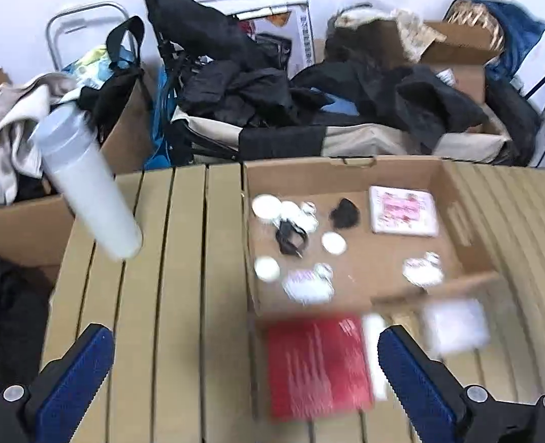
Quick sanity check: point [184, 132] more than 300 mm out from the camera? Yep.
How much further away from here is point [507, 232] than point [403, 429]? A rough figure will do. About 168 mm.
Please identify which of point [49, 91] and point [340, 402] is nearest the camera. Point [340, 402].
